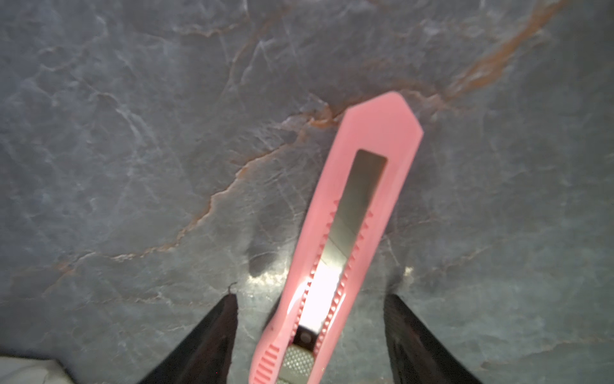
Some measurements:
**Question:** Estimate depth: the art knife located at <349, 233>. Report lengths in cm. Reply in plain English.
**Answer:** The distance between the lens and the art knife located at <349, 233> is 8.0 cm.

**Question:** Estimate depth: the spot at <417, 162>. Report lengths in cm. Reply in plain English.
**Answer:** The distance between the lens and the spot at <417, 162> is 7.4 cm.

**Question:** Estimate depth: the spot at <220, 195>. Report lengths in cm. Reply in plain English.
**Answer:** The distance between the lens and the spot at <220, 195> is 8.9 cm.

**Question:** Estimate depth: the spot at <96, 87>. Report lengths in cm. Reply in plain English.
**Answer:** The distance between the lens and the spot at <96, 87> is 8.0 cm.

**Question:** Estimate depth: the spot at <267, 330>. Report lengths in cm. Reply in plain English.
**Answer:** The distance between the lens and the spot at <267, 330> is 9.5 cm.

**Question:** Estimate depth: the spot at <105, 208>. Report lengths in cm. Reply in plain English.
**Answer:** The distance between the lens and the spot at <105, 208> is 9.9 cm.

